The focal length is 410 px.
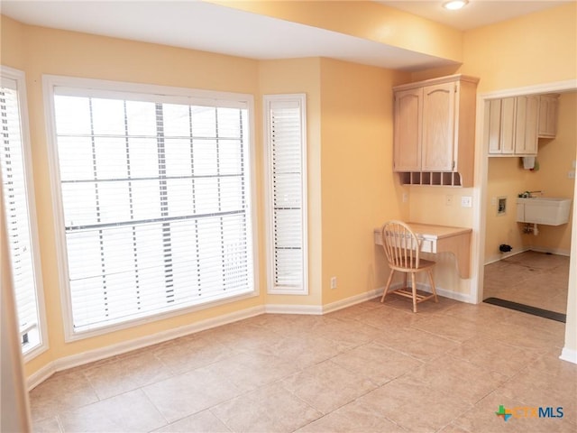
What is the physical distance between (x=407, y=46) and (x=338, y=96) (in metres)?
0.74

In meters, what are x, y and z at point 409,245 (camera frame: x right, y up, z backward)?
(1.21, -0.29, -4.07)

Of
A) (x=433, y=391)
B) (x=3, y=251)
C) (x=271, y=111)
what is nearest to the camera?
(x=3, y=251)

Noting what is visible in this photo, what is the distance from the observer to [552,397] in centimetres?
256

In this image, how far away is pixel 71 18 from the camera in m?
2.62

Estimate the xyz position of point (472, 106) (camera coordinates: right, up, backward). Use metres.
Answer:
(1.82, 1.08, -4.02)

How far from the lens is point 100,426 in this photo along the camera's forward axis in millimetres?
2367

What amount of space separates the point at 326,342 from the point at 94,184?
2.25 metres

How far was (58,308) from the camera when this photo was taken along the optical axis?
2984 mm

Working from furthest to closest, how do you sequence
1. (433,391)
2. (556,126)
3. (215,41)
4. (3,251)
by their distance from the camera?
(556,126), (215,41), (433,391), (3,251)

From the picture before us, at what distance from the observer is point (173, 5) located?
248 centimetres

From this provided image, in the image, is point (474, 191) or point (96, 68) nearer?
point (96, 68)

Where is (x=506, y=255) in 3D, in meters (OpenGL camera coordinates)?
(3.32, -0.60, -6.19)

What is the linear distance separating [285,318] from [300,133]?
5.91 feet

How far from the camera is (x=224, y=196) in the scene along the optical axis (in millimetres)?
3777

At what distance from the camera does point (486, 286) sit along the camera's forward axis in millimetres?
4855

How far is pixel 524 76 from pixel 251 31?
8.30 feet

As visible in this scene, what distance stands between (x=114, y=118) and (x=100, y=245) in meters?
0.99

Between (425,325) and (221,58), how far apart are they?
304 centimetres

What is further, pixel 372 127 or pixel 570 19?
pixel 372 127

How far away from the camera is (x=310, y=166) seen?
12.9ft

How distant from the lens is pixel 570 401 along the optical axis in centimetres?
250

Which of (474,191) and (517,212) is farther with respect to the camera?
(517,212)
